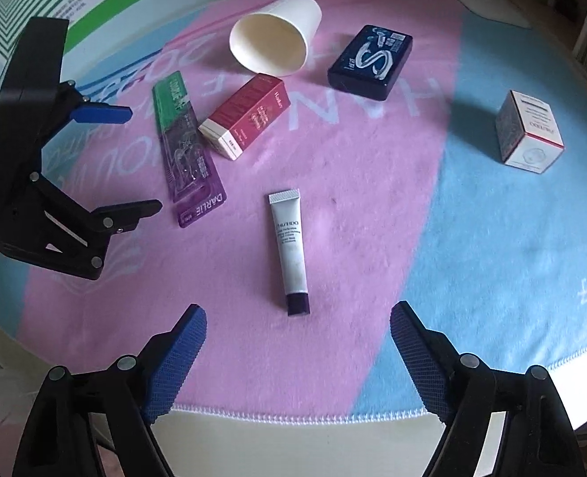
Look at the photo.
Which is nearer to us in this shot, the spot at (x=322, y=40) or the spot at (x=318, y=254)?
(A) the spot at (x=318, y=254)
(B) the spot at (x=322, y=40)
Answer:
(A) the spot at (x=318, y=254)
Which is nearer to us in this shot, the spot at (x=256, y=181) or the spot at (x=398, y=189)?
(A) the spot at (x=398, y=189)
(B) the spot at (x=256, y=181)
Answer:
(A) the spot at (x=398, y=189)
How far is the spot at (x=254, y=289) from me, looking through this camera?
(A) 167 mm
(B) 322 mm
Answer:
(A) 167 mm
